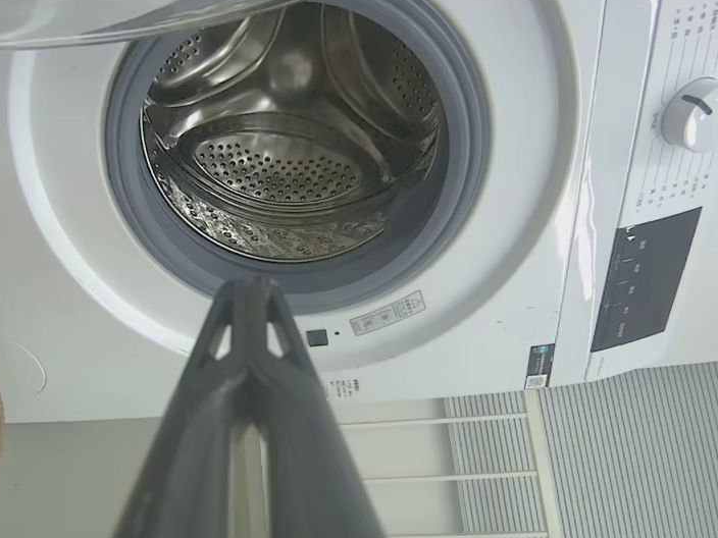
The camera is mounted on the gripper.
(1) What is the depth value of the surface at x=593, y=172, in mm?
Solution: 475 mm
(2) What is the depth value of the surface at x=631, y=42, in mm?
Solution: 418 mm
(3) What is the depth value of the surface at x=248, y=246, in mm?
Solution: 545 mm
